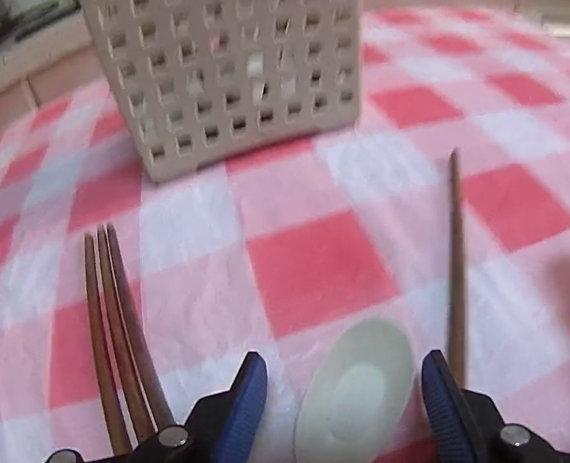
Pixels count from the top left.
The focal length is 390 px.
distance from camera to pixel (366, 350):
5.6 inches
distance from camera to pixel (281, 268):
7.0 inches
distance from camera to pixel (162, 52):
7.3 inches
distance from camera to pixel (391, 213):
7.5 inches
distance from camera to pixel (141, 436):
5.1 inches
